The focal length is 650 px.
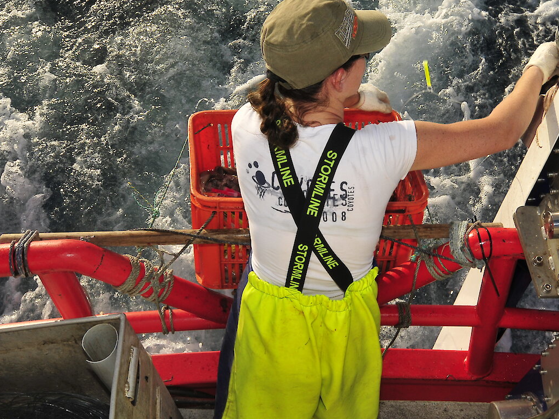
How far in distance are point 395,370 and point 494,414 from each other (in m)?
0.59

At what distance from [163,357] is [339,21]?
1.94 metres

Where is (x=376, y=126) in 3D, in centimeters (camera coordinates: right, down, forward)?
(29, -24, 189)

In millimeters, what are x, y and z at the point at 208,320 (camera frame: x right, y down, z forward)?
(-300, 478, 2820)

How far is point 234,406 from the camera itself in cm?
225

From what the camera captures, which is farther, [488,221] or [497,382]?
[488,221]

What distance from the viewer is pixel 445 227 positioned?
2.46 meters

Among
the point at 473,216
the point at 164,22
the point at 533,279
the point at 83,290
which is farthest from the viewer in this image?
the point at 164,22

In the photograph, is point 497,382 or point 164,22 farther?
point 164,22

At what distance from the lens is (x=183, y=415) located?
9.97 ft

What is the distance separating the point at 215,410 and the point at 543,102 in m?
1.68

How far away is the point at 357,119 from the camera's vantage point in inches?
116

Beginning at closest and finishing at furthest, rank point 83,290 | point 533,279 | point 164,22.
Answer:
point 533,279, point 83,290, point 164,22

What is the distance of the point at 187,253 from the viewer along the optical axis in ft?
15.5

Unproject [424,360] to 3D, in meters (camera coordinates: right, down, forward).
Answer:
(0.69, 0.72, 3.03)

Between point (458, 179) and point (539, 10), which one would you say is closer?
point (458, 179)

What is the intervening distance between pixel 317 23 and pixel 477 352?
1.78 meters

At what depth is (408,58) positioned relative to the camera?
5.68 metres

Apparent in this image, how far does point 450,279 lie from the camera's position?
4663mm

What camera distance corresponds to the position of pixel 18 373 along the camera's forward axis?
2.38 meters

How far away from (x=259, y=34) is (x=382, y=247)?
3565 millimetres

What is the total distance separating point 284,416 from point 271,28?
125 cm

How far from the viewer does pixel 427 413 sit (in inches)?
119
